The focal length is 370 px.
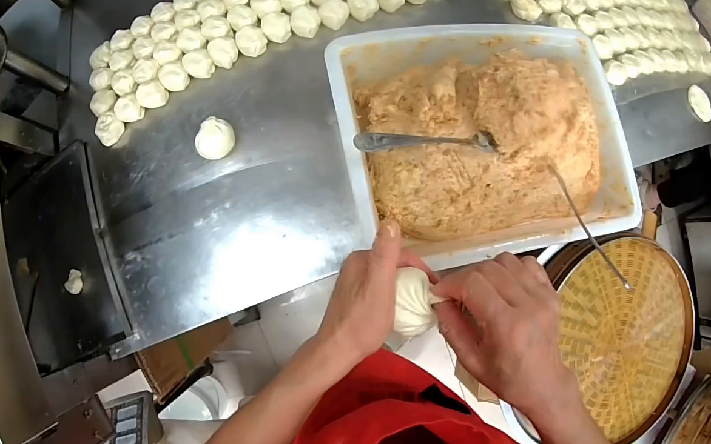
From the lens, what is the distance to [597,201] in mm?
447

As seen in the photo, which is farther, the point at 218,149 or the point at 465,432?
the point at 218,149

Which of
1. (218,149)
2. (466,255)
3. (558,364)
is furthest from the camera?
(218,149)

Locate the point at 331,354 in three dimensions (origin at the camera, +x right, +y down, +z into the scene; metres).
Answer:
(-0.019, 0.098, 0.263)

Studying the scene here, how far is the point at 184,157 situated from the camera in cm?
49.5

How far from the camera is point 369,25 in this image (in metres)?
0.52

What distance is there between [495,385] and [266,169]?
38.8 centimetres

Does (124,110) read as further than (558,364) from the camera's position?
Yes

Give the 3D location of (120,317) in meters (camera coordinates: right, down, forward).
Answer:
(-0.360, 0.129, 0.467)

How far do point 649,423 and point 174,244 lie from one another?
42.89 inches

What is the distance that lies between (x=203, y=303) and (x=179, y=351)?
26.9 cm

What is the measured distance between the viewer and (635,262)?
0.64 m

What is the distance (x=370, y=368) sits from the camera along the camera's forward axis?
651 mm

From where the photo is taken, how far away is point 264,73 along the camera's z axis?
51.3 centimetres

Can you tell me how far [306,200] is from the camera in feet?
1.60

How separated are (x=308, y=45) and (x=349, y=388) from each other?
549 mm

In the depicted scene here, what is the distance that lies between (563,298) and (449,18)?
0.55m

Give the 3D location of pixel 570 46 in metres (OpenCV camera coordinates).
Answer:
(0.286, -0.257, 0.411)

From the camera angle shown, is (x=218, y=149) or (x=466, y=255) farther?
(x=218, y=149)

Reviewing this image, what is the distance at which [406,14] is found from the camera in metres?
0.52

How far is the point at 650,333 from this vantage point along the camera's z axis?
0.64 metres

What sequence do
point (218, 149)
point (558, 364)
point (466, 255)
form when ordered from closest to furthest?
point (558, 364) → point (466, 255) → point (218, 149)

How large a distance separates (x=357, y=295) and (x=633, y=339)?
744 millimetres
